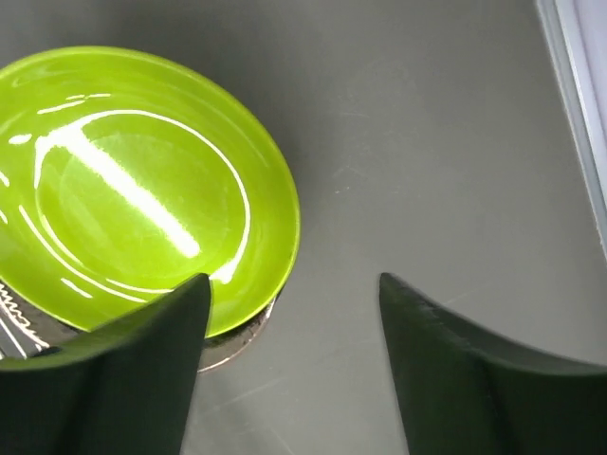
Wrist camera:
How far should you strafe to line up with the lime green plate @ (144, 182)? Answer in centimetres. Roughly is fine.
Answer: 7 cm left
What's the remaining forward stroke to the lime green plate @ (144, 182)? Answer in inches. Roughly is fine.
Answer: Approx. 2 in
